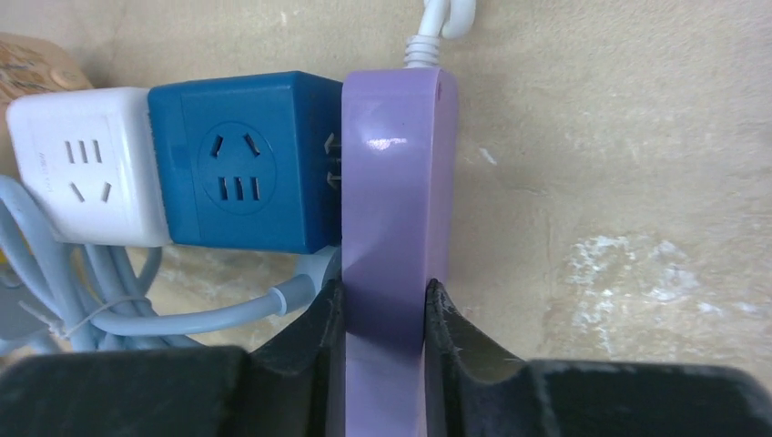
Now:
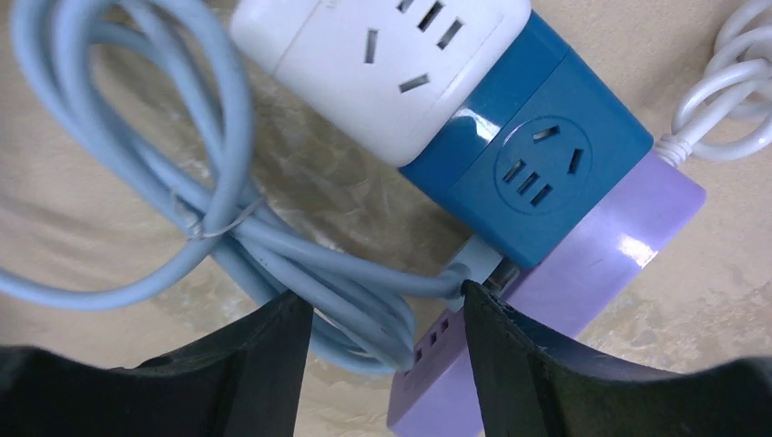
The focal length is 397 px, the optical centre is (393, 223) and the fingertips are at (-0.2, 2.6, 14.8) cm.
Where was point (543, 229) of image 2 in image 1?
[279, 213]
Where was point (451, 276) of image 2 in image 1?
[272, 293]
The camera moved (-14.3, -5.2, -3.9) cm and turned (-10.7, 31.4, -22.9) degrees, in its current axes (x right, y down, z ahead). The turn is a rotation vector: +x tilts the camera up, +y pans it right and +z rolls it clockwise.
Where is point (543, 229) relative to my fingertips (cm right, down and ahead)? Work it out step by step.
In image 1: (279, 213)
Lens distortion: small
Corrected for the turn = (279, 213) rotated by (10.7, -31.4, 22.9) degrees = (-3, -4)
Shift in x = -3 − 543 = -546 px
Pixels from centre = -3 − 393 = -396 px
Depth = (focal length × move right − pixels from centre × move ahead) ÷ shift = (397 × (-14.3) − (-396) × (-3.9)) ÷ (-546) = (-5677.1 − 1544.4) ÷ (-546) = -7221.5 ÷ (-546) = 13.2 cm
Right of the camera = (x − centre x) × depth ÷ focal length = (543 − 393) × 13.2 ÷ 397 = 5.0 cm
Down from the camera = (y − centre y) × depth ÷ focal length = (229 − 223) × 13.2 ÷ 397 = 0.2 cm
Offset = (right, down, depth) − fingertips = (5.0, 0.2, 13.2) − (-0.2, 2.6, 14.8) = (5.2, -2.4, -1.6) cm
Would the fingertips close on that exact spot? no
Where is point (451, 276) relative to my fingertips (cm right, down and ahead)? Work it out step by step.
In image 1: (272, 293)
Lens distortion: small
Corrected for the turn = (272, 293) rotated by (10.7, -31.4, 22.9) degrees = (-58, 99)
Shift in x = -58 − 451 = -509 px
Pixels from centre = -58 − 393 = -451 px
Depth = (focal length × move right − pixels from centre × move ahead) ÷ shift = (397 × (-14.3) − (-451) × (-3.9)) ÷ (-509) = (-5677.1 − 1758.9) ÷ (-509) = -7436 ÷ (-509) = 14.6 cm
Right of the camera = (x − centre x) × depth ÷ focal length = (451 − 393) × 14.6 ÷ 397 = 2.1 cm
Down from the camera = (y − centre y) × depth ÷ focal length = (276 − 223) × 14.6 ÷ 397 = 1.9 cm
Offset = (right, down, depth) − fingertips = (2.1, 1.9, 14.6) − (-0.2, 2.6, 14.8) = (2.3, -0.7, -0.2) cm
Would the fingertips close on that exact spot? maybe
